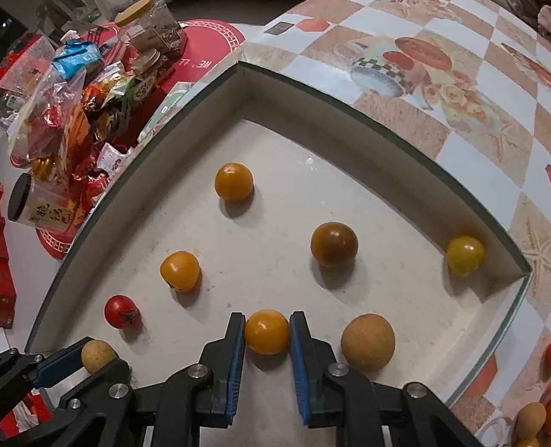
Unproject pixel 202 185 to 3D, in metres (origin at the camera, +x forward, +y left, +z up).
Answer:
(0.162, 0.046, 0.025)

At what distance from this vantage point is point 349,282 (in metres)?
0.126

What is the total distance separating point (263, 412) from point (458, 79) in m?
0.272

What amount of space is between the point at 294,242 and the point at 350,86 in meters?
0.122

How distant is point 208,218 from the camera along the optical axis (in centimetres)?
15.3

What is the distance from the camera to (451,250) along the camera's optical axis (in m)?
0.111

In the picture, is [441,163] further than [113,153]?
No

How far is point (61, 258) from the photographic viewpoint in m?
0.453

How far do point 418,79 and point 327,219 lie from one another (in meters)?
0.139

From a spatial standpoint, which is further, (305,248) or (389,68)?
(389,68)

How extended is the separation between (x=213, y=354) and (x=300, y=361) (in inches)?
1.26

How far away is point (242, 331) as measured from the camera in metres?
0.102

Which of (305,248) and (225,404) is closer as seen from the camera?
(225,404)

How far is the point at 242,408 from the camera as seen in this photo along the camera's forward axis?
0.114 metres

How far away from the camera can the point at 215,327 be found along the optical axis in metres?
0.131

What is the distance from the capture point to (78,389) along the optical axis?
89 mm

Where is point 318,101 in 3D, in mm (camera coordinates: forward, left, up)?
(132, -24, 68)

